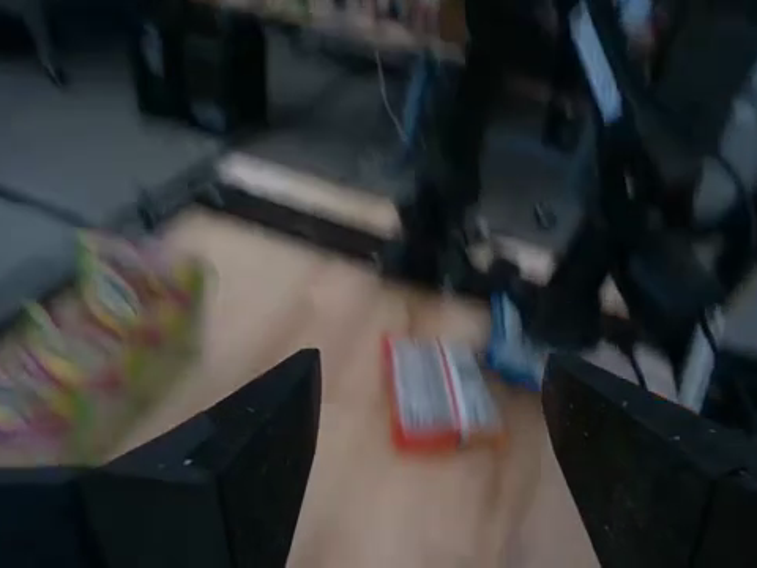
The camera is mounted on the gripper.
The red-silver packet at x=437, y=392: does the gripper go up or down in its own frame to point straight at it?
down
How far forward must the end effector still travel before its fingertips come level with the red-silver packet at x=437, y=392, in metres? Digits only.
0.375
